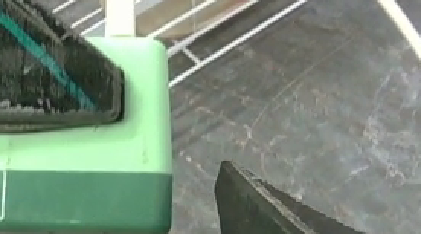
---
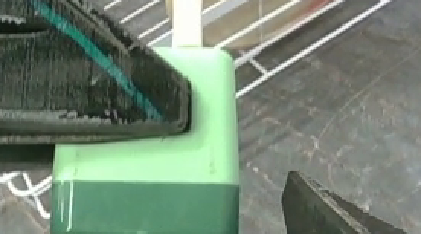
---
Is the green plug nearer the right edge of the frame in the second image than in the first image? yes
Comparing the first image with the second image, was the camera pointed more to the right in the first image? yes
